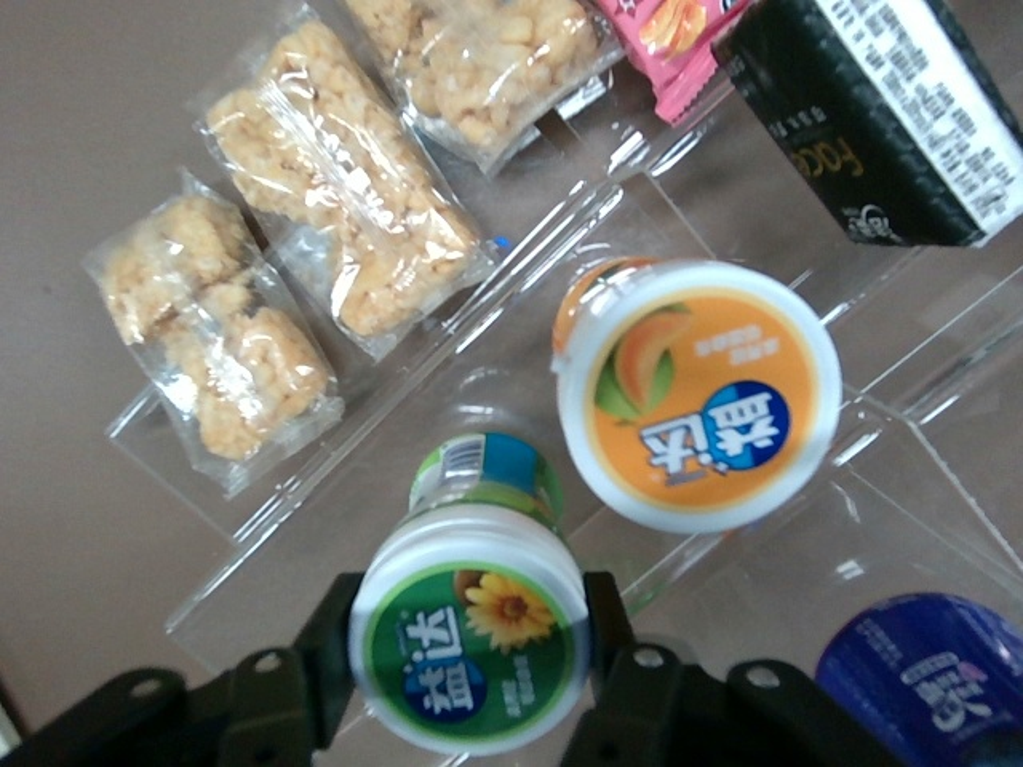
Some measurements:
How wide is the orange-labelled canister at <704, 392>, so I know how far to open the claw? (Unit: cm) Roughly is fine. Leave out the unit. 6
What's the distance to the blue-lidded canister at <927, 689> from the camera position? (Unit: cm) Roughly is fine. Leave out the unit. 13
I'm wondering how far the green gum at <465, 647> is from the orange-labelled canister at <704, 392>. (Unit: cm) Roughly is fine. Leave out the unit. 7
